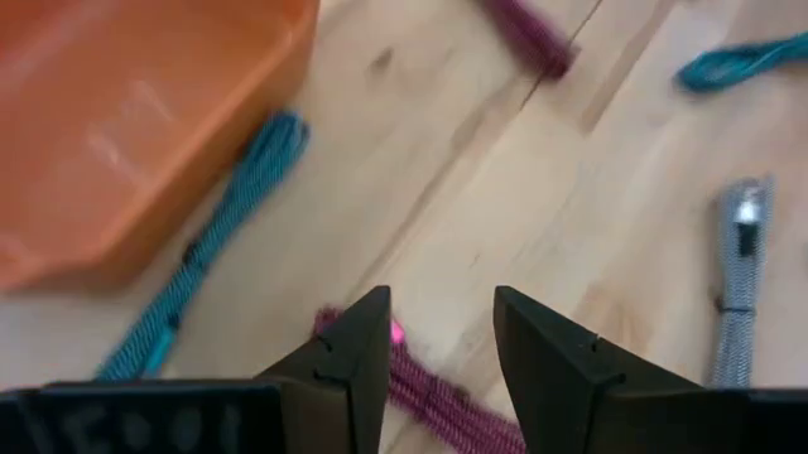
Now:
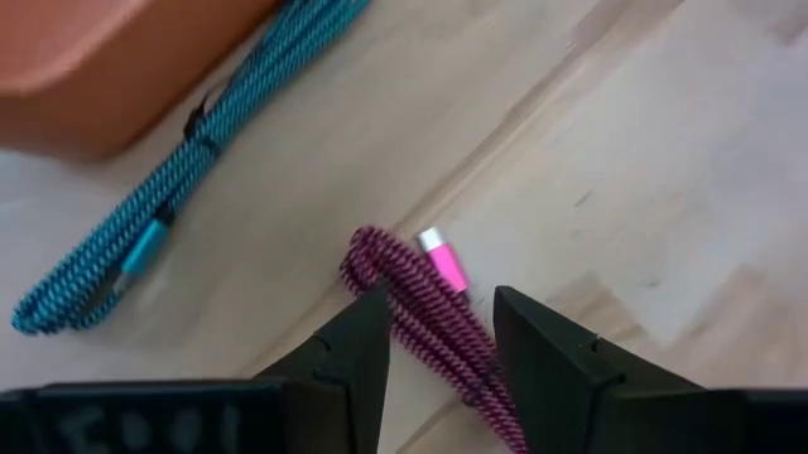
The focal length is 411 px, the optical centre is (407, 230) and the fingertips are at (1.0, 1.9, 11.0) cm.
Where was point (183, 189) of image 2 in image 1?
[185, 302]
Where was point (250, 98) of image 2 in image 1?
[228, 227]
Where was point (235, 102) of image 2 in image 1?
[217, 232]
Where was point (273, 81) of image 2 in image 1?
[243, 210]
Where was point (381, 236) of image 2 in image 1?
[335, 311]
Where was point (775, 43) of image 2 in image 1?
[581, 132]
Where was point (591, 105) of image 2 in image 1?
[469, 192]
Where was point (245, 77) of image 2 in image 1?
[223, 212]
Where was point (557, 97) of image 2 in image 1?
[445, 191]
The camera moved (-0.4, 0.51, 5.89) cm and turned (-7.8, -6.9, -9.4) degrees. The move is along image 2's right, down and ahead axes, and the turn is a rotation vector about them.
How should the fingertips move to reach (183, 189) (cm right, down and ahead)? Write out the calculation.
In image 1: (185, 302)
Lens distortion: small
Without the rotation = (185, 302) rotated by (7.8, 6.9, 9.4) degrees = (243, 212)
Disparity in x = 243 - 183 = 60 px
Pixels from centre = 243 - 407 = -164 px
Depth = (focal length * move right - pixels from centre * move ahead) / disparity = (411 * (-0.4) - (-164) * 5.89) / 60 = (-164.4 - (-965.96)) / 60 = 801.56 / 60 = 13.4 cm
Right of the camera = (x - centre x) * depth / focal length = (183 - 407) * 13.4 / 411 = -7.3 cm
Down from the camera = (y - centre y) * depth / focal length = (189 - 230) * 13.4 / 411 = -1.3 cm
Offset = (right, down, depth) - fingertips = (-7.3, -1.3, 13.4) - (1.0, 1.9, 11.0) = (-8.3, -3.2, 2.4) cm
Would the fingertips close on that exact spot? no
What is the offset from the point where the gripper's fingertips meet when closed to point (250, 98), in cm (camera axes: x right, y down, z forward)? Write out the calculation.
In image 1: (228, 227)
Lens distortion: small
Without the rotation = (228, 227) rotated by (7.8, 6.9, 9.4) degrees = (289, 148)
Disparity in y = 148 - 98 = 50 px
Pixels from centre = 148 - 230 = -82 px
Depth = (focal length * move down - pixels from centre * move ahead) / disparity = (411 * 0.51 - (-82) * 5.89) / 50 = (209.61 - (-482.98)) / 50 = 692.59 / 50 = 13.9 cm
Right of the camera = (x - centre x) * depth / focal length = (250 - 407) * 13.9 / 411 = -5.3 cm
Down from the camera = (y - centre y) * depth / focal length = (98 - 230) * 13.9 / 411 = -4.5 cm
Offset = (right, down, depth) - fingertips = (-5.3, -4.5, 13.9) - (1.0, 1.9, 11.0) = (-6.3, -6.4, 2.9) cm
Would the fingertips close on that exact spot? no
